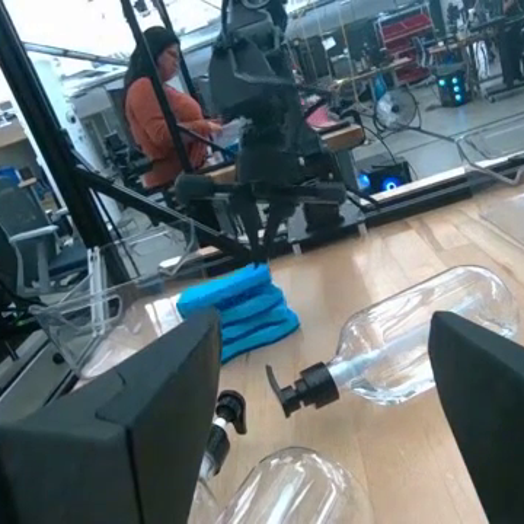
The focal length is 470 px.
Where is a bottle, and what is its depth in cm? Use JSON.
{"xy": [379, 368], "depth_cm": 35.3}
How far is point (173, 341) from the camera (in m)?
0.09
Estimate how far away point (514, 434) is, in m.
0.07
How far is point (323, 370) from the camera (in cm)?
34.3
